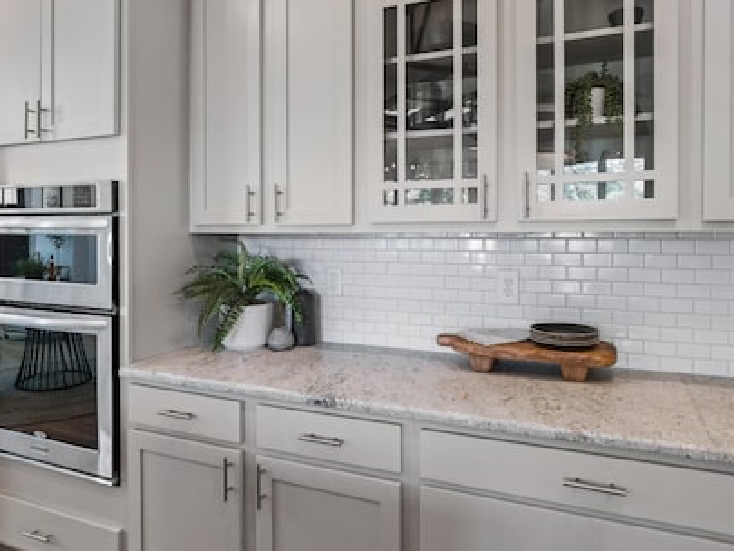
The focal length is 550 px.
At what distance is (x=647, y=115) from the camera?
156cm

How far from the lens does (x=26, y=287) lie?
218 centimetres

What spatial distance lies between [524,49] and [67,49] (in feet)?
5.54

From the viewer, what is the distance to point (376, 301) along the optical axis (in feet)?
7.52

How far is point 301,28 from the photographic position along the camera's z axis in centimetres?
198

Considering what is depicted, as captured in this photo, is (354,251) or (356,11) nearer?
(356,11)

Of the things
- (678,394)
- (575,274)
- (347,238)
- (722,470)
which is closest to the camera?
(722,470)

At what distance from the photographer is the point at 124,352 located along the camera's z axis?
202 centimetres

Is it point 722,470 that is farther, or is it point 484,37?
point 484,37

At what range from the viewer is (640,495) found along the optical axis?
1.34 metres

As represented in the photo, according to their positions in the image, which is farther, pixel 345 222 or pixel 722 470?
pixel 345 222

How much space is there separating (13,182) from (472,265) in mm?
1876

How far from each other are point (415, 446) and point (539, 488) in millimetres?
345

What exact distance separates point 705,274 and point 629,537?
3.03ft

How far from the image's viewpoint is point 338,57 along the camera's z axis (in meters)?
1.94

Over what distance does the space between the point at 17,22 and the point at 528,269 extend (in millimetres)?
2228

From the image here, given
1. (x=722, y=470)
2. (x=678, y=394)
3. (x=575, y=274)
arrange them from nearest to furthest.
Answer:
(x=722, y=470)
(x=678, y=394)
(x=575, y=274)

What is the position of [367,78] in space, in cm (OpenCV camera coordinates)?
(0, -71, 192)

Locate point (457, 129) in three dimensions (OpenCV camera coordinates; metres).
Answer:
(0.31, -0.49, 1.79)

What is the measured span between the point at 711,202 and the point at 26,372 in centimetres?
249

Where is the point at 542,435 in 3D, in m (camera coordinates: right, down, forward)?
(0.45, 0.41, 1.42)

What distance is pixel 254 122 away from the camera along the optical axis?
6.83 ft

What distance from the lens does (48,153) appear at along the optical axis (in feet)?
7.10
